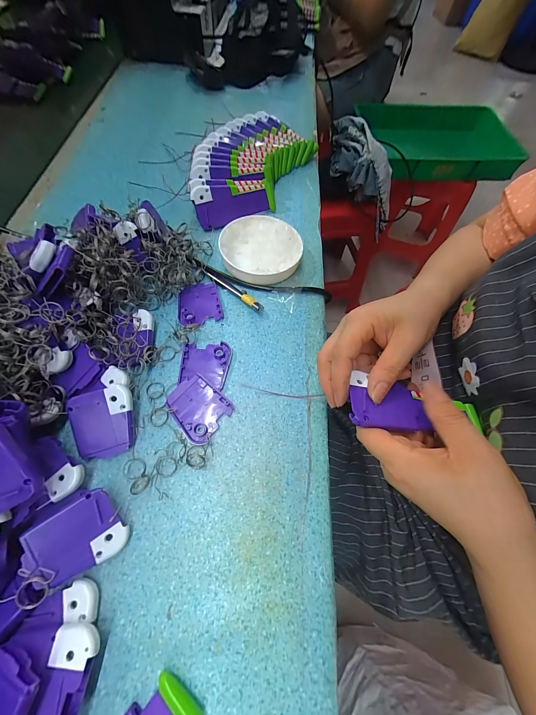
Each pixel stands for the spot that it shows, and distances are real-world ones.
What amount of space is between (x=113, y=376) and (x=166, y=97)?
1.999 feet

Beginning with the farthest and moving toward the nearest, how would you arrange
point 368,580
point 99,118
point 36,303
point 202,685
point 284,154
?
point 99,118 > point 284,154 > point 368,580 > point 36,303 > point 202,685

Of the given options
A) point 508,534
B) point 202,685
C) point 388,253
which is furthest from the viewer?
point 388,253

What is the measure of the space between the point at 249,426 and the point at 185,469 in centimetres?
7.2

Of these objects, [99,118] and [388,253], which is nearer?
[99,118]

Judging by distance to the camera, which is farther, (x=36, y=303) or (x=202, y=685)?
(x=36, y=303)

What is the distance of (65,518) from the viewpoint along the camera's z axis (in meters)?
0.207

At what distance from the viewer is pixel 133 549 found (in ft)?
0.731

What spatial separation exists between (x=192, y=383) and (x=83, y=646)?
0.652ft

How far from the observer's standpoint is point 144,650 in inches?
7.74

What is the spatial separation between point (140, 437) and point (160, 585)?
0.395 ft

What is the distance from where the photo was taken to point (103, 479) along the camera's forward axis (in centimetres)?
24.5

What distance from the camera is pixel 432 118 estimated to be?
1031mm

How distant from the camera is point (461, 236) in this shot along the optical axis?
0.342 metres

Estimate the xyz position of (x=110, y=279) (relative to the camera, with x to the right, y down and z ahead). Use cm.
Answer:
(-16.8, -8.4, 28.7)

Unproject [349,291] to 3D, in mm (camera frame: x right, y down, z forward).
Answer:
(330, -266, 1088)

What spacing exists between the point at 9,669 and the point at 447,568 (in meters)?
0.373

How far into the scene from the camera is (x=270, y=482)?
0.251 m

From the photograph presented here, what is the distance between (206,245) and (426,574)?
1.475ft

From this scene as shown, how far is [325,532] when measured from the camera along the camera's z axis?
236 millimetres

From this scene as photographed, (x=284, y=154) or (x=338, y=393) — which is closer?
(x=338, y=393)

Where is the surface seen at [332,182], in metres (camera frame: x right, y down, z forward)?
(0.190, -0.516, 0.791)

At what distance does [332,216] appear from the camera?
31.94 inches
